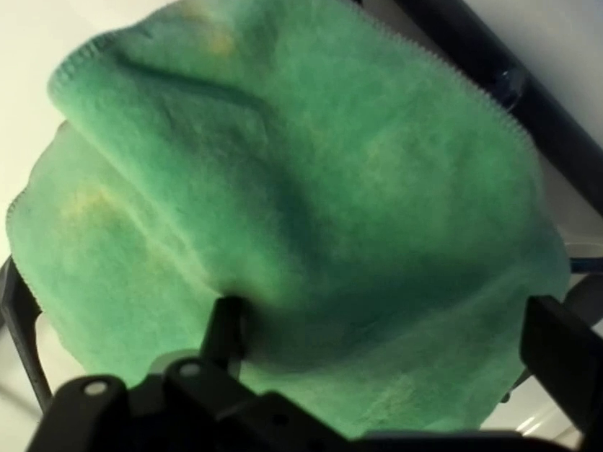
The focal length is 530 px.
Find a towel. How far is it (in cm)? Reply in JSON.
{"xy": [283, 166], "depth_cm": 15.5}
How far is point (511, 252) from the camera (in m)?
0.167
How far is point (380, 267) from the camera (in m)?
0.161
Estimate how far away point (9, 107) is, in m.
0.260
